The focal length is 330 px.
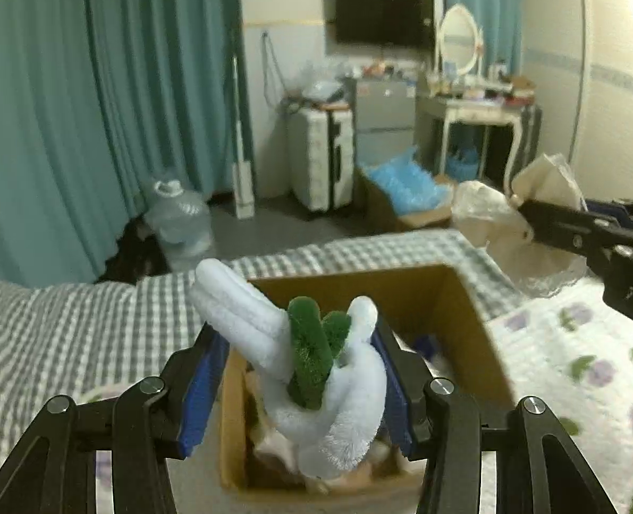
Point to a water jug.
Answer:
(181, 218)

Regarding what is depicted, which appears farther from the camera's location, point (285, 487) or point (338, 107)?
point (338, 107)

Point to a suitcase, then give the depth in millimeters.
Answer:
[325, 160], 1712 millimeters

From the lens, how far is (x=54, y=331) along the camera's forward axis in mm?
334

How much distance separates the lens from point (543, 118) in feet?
6.68

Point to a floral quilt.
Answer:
(590,362)

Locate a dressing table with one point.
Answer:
[473,112]

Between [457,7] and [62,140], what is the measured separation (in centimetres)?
254.6

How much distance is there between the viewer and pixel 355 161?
70.02 inches

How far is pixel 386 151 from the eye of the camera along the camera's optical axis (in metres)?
1.81

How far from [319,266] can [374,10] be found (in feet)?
6.36

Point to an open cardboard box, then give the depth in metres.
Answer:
(469, 311), 0.291 metres

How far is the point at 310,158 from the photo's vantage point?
168.9cm

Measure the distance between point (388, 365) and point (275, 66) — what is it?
2025 millimetres

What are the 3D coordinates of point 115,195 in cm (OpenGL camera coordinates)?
(-120.7, 36.1, -168.4)

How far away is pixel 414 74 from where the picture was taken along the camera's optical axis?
1929 mm

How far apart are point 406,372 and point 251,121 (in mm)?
2040

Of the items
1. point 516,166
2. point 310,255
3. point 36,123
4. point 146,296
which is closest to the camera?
point 146,296

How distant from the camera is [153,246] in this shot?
63.98 inches

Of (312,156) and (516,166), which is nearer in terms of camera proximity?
(312,156)

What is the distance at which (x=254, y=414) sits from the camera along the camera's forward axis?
10.04 inches

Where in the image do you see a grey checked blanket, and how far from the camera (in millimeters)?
(48,335), 326 millimeters

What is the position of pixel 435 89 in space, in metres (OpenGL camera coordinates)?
(0.791, 1.077, -1.841)
